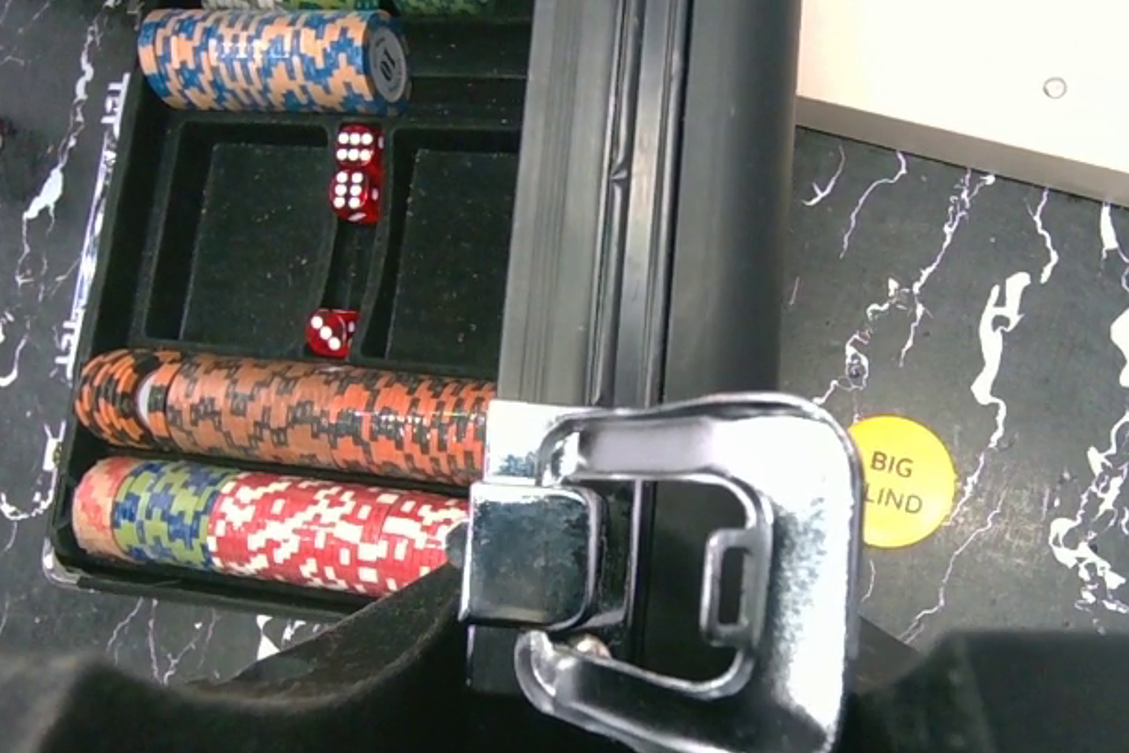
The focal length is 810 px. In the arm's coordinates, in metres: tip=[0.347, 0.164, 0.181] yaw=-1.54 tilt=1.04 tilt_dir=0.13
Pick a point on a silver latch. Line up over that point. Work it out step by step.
Silver latch: at (734, 729)
Going straight down, the gripper lands at: (620, 521)
Error right in the picture ≈ 0.027 m
Error up in the picture ≈ -0.020 m
Picture right, in the arm's axes = (cos(yaw), sin(yaw)) = (cos(-1.54), sin(-1.54)) = (0.031, -1.000)
Picture up, in the arm's axes = (-sin(yaw), cos(yaw)) = (1.000, 0.031)
Move = error right * picture right + error up * picture up = 0.027 * (0.031, -1.000) + (-0.020) * (1.000, 0.031) = (-0.019, -0.028) m
New position = tip + move = (0.347, 0.164) + (-0.019, -0.028) = (0.328, 0.136) m
Distance to move = sqrt((-0.019)^2 + (-0.028)^2) = 0.034 m
Already lined up (within 0.02 m)? 0.034 >= 0.02, so no
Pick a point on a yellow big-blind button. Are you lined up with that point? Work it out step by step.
Yellow big-blind button: at (910, 478)
Going straight down, the gripper lands at: (620, 521)
Error right in the picture ≈ 0.075 m
Error up in the picture ≈ 0.021 m
Picture right, in the arm's axes = (cos(yaw), sin(yaw)) = (cos(-1.54), sin(-1.54)) = (0.031, -1.000)
Picture up, in the arm's axes = (-sin(yaw), cos(yaw)) = (1.000, 0.031)
Move = error right * picture right + error up * picture up = 0.075 * (0.031, -1.000) + 0.021 * (1.000, 0.031) = (0.023, -0.074) m
New position = tip + move = (0.347, 0.164) + (0.023, -0.074) = (0.370, 0.090) m
Distance to move = sqrt(0.023^2 + (-0.074)^2) = 0.077 m
Lined up (within 0.02 m)? 0.077 >= 0.02, so no
